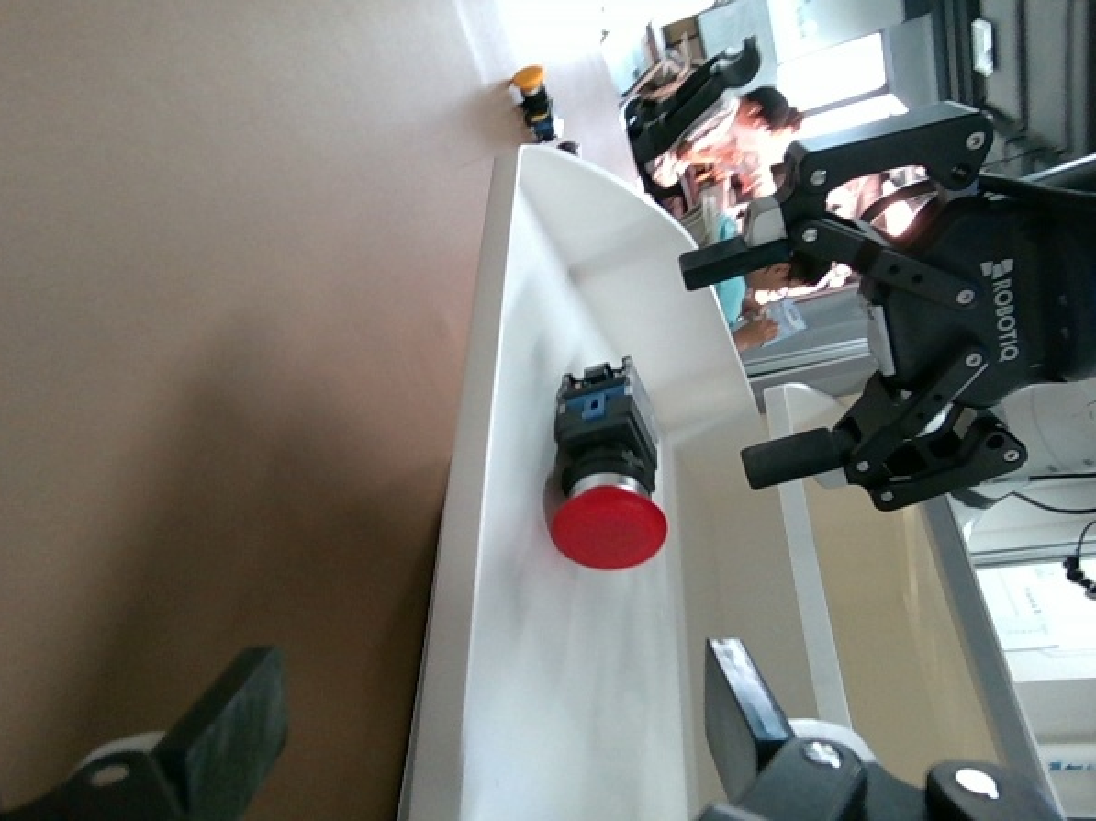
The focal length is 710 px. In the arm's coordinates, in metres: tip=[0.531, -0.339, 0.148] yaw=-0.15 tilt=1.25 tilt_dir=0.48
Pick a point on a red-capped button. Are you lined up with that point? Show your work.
Red-capped button: at (608, 528)
Going straight down, the gripper lands at: (467, 659)
Offset right in the picture ≈ 0.061 m
Offset up in the picture ≈ 0.048 m
Picture right, in the arm's axes = (cos(yaw), sin(yaw)) = (cos(-0.15), sin(-0.15)) = (0.989, -0.149)
Picture up, in the arm's axes = (-sin(yaw), cos(yaw)) = (0.149, 0.989)
Move = offset right × picture right + offset up × picture up = 0.061 × (0.989, -0.149) + 0.048 × (0.149, 0.989) = (0.067, 0.038) m
Goal = tip + move = (0.531, -0.339) + (0.067, 0.038) = (0.598, -0.301) m
Length of the move = √(0.067² + 0.038²) = 0.077 m
Lined up (within 0.02 m)? 0.077 ≥ 0.02, so no
